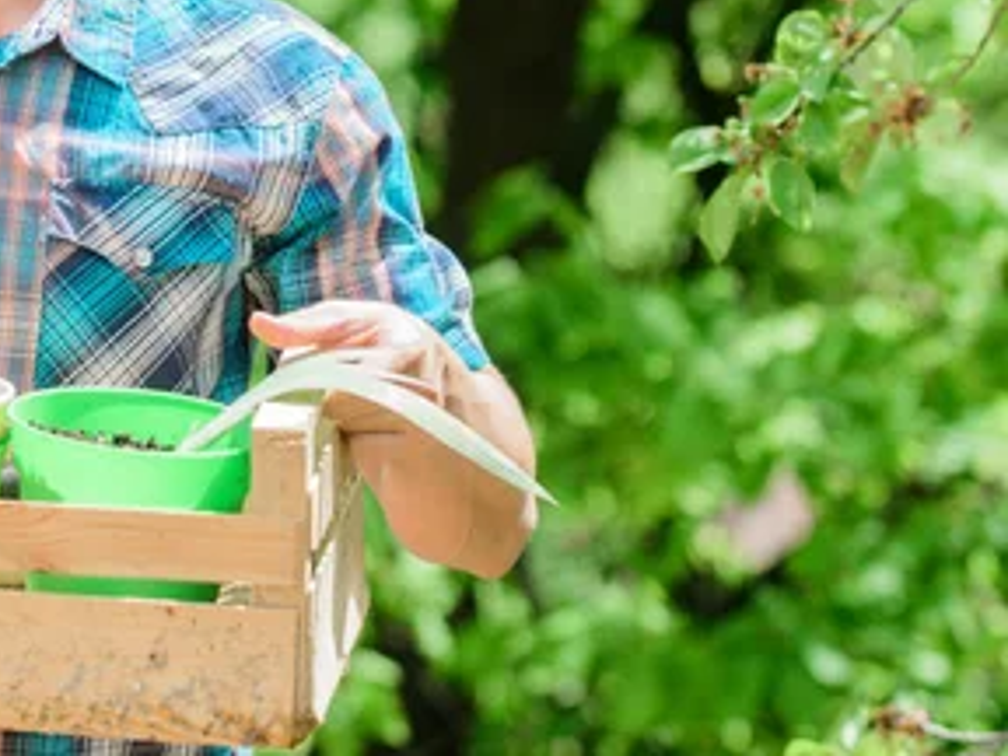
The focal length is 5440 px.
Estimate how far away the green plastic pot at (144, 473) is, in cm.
257.1
